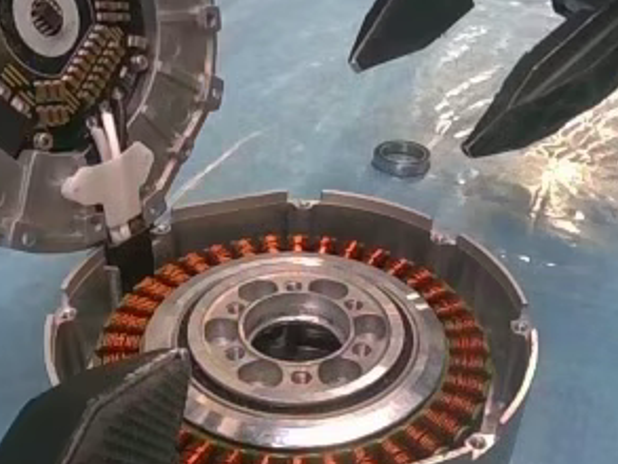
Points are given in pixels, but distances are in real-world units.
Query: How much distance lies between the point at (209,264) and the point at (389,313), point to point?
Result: 2 in
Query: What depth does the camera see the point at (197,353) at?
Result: 6 in
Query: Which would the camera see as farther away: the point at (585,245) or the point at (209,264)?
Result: the point at (585,245)
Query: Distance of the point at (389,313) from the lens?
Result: 7 in
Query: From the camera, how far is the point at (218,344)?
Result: 6 in
